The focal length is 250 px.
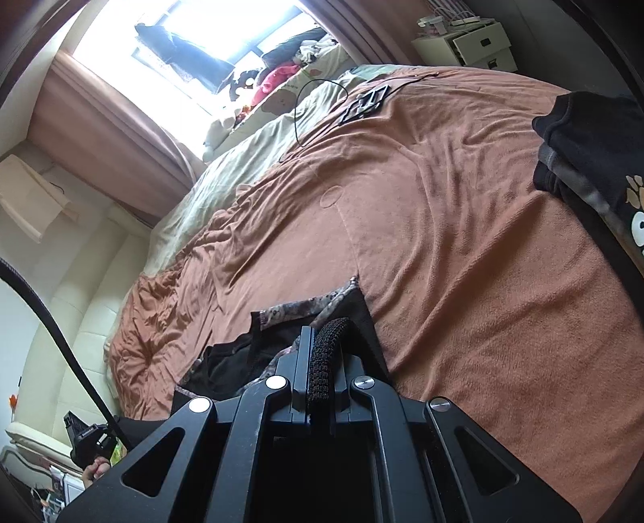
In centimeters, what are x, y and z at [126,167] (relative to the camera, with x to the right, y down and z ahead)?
(-128.0, -66.1, 123.2)

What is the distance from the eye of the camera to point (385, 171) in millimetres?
359

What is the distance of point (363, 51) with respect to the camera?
101.7 centimetres

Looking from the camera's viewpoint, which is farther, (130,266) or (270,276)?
(130,266)

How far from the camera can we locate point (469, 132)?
27.4 centimetres

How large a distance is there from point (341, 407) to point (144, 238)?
200.6 cm

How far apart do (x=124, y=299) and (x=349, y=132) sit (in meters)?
1.445

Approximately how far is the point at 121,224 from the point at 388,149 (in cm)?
191.6

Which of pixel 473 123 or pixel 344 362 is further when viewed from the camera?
pixel 473 123

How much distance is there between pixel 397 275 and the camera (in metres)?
0.248

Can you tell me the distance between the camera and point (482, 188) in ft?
0.741

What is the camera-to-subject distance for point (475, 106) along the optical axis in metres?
0.289

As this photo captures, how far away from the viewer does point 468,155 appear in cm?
25.8

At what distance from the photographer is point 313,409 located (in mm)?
77

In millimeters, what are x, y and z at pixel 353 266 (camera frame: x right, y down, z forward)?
(41, -1, 298)

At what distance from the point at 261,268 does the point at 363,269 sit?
0.738 feet

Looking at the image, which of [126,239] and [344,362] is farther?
[126,239]
